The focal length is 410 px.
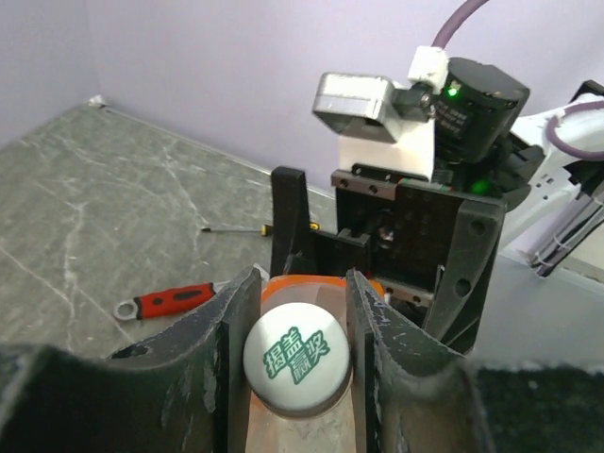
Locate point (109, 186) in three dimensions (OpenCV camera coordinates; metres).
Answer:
(-0.331, -0.069, 0.720)

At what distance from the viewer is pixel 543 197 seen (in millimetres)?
489

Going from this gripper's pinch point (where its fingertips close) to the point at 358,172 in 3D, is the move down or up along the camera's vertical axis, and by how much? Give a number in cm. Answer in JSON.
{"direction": "up", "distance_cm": 5.2}

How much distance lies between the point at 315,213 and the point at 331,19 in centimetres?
33.6

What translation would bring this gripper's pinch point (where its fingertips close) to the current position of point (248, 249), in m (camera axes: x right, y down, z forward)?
(-0.089, 0.020, 0.533)

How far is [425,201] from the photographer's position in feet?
0.75

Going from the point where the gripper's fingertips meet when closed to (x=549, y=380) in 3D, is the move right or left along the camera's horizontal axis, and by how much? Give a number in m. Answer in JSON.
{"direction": "right", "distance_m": 0.018}

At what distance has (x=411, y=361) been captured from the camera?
0.224 ft

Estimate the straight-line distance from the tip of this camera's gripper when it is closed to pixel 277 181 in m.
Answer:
0.12

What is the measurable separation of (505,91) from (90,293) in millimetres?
556

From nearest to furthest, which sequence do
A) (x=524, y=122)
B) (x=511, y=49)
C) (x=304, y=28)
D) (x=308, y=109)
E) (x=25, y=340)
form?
(x=524, y=122)
(x=25, y=340)
(x=511, y=49)
(x=304, y=28)
(x=308, y=109)

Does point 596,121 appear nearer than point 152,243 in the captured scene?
Yes

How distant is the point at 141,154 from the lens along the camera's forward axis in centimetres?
79.5

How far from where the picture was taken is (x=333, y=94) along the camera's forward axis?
215 mm

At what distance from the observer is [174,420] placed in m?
0.06

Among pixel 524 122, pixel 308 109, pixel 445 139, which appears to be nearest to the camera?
pixel 445 139

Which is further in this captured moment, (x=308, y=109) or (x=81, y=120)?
(x=81, y=120)

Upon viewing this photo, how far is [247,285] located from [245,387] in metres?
0.03

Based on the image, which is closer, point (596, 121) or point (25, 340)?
point (596, 121)

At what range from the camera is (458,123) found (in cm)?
26.5

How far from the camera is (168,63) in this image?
0.81m

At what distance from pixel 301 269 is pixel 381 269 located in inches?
2.18

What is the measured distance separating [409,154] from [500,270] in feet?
2.12

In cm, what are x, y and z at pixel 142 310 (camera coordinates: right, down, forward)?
(-21.4, 11.3, 55.5)

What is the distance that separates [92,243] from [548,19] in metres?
0.75

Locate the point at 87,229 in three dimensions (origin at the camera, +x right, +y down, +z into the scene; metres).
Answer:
(-0.332, 0.005, 0.646)

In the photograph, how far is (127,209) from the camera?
0.69 meters
